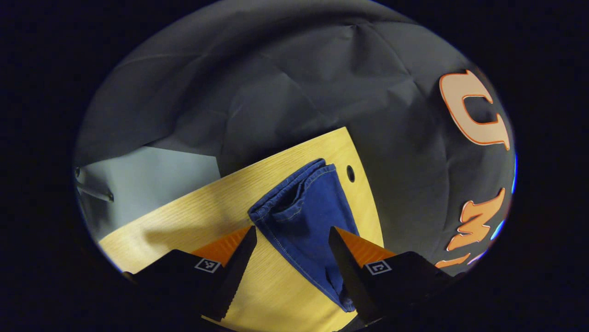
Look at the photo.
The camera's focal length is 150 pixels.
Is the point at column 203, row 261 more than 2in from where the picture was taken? yes
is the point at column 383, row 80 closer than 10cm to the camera no
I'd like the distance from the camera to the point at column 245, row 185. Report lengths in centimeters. about 16.2cm
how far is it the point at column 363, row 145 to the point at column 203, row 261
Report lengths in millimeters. about 549mm
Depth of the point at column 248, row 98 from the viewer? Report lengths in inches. about 15.7in
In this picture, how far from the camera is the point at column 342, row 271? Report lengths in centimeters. about 8.6cm
